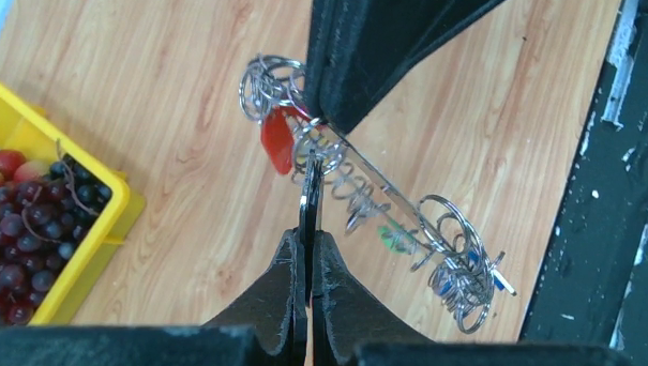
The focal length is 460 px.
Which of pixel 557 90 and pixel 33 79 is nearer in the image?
pixel 557 90

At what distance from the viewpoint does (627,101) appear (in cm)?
40.2

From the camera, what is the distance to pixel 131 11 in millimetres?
553

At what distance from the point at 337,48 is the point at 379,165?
1.098 ft

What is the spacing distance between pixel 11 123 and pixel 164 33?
0.716 ft

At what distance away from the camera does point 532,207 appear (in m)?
0.408

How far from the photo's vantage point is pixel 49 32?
58.1cm

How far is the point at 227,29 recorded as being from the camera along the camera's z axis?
1.688 ft

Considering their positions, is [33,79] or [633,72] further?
[33,79]

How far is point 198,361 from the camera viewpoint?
0.032 metres

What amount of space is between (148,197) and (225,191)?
93 mm

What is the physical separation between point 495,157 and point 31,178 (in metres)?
0.485

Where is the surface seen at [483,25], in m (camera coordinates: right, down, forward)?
(0.152, -0.151, 0.445)

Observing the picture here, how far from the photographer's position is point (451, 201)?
42.4 centimetres

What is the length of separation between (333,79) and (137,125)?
459 mm

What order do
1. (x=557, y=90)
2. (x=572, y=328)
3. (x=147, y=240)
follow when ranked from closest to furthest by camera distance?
(x=572, y=328) → (x=557, y=90) → (x=147, y=240)

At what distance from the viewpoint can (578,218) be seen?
0.396m

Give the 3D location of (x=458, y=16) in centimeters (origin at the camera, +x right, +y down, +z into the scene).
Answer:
(3.8, -4.7, 13.3)

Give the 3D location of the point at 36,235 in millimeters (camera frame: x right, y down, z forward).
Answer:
(-270, 50, 426)

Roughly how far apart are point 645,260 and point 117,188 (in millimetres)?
467

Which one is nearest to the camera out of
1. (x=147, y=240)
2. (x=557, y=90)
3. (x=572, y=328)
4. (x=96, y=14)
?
(x=572, y=328)

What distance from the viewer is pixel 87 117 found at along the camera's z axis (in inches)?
21.38

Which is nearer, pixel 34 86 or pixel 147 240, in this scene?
pixel 147 240
